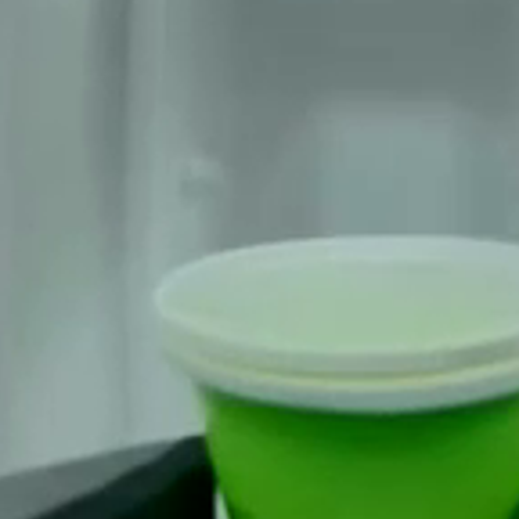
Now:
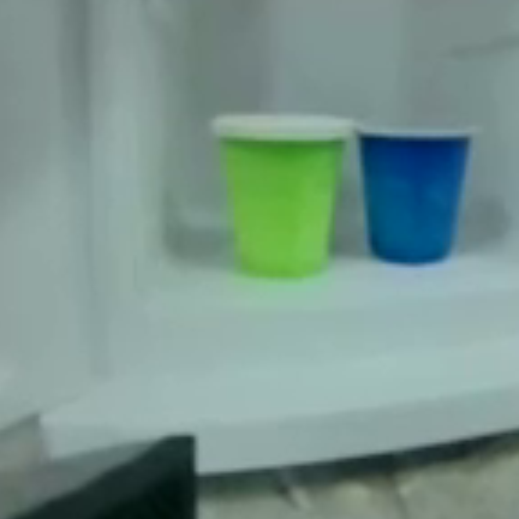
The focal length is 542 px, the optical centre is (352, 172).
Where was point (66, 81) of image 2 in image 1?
[101, 268]
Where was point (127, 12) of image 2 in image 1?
[168, 186]
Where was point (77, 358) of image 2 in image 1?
out of view
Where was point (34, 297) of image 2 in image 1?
hidden
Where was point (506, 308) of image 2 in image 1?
out of view
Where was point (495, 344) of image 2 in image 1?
out of view
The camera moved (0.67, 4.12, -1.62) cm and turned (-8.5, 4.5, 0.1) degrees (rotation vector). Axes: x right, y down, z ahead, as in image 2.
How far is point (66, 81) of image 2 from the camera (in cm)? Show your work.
Same point in image 1: (101, 268)
Lens distortion: too large to triangulate
Estimated depth ≈ 18.7 cm
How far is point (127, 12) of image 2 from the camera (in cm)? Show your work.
Same point in image 1: (168, 186)
Lens distortion: too large to triangulate
Estimated depth ≈ 20.5 cm
